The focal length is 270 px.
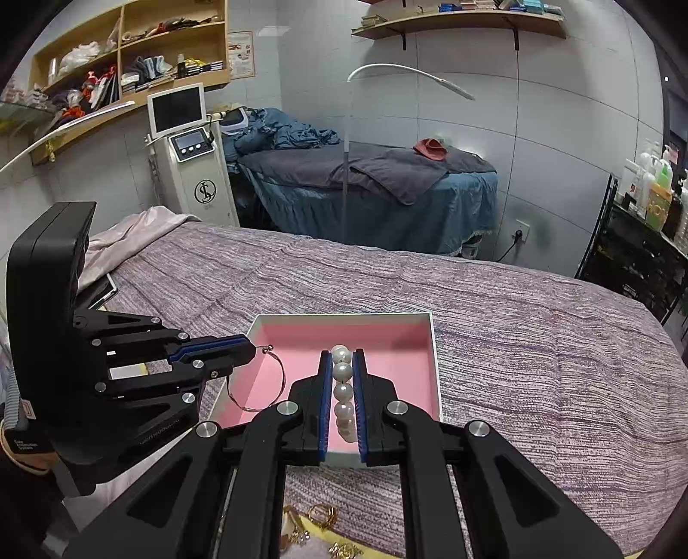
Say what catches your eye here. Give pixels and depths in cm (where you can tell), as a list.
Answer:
- box (434, 366): 21.7 cm
- thin silver wire bangle (257, 379)

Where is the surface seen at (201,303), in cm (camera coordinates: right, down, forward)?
(-23.2, 2.2, 38.7)

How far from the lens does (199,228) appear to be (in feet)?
2.04

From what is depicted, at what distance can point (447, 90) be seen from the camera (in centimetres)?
100.7

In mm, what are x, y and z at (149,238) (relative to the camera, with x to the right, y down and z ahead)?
(-543, -144, 583)

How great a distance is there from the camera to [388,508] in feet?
0.51

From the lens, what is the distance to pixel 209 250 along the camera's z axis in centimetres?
52.8

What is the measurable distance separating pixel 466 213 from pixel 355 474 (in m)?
0.88

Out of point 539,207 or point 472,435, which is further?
point 539,207

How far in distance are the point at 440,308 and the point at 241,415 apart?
0.27 m

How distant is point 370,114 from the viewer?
1.49m

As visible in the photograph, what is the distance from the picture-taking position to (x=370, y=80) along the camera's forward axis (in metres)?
1.33

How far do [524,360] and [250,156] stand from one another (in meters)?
1.84

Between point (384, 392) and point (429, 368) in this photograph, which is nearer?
point (384, 392)

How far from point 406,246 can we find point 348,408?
84.6 centimetres

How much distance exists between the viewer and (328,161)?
111.1cm

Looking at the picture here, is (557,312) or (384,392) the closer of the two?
(384,392)

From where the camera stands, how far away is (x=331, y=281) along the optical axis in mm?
415
